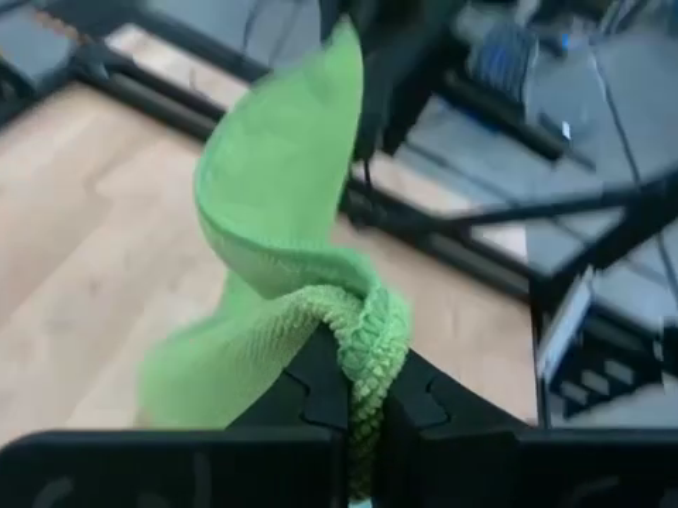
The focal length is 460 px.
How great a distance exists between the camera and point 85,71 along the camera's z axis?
586 mm

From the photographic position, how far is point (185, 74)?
0.696 meters

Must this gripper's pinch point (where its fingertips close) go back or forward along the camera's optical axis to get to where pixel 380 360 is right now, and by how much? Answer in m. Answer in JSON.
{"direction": "back", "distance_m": 0.031}

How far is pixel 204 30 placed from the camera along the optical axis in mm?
2315

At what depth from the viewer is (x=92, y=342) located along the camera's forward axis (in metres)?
0.402

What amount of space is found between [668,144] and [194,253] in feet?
13.150

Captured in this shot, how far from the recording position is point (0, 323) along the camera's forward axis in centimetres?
37.8

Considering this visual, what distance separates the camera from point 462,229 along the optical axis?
2.050 ft

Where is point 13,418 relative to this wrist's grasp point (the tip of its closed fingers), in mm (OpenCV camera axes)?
(-261, 111, 232)

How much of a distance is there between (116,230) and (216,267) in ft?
0.379

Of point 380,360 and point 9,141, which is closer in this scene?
point 380,360

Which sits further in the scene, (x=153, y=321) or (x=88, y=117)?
(x=88, y=117)

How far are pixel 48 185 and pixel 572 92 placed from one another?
3.630ft

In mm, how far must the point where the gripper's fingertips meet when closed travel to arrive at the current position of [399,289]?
502

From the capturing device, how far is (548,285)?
66.7 centimetres

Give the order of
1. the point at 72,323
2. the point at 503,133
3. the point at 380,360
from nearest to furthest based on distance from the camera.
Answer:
the point at 380,360
the point at 72,323
the point at 503,133

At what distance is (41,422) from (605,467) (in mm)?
422

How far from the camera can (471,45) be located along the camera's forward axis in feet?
2.976

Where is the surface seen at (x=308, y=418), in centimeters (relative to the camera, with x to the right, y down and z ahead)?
(-0.4, 2.2, 6.0)

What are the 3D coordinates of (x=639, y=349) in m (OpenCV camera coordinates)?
(0.457, 0.146, 0.727)

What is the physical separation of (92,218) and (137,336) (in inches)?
5.98

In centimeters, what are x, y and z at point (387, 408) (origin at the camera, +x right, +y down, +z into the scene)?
(0.7, 2.4, 7.2)

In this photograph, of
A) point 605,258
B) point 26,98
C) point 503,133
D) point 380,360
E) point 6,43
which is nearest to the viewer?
point 380,360

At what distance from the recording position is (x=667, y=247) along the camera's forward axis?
118.80 inches

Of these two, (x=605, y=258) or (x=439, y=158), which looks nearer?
(x=605, y=258)

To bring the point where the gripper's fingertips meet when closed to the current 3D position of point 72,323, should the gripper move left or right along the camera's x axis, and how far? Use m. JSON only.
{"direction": "left", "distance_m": 0.249}

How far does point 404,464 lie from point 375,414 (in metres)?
0.011
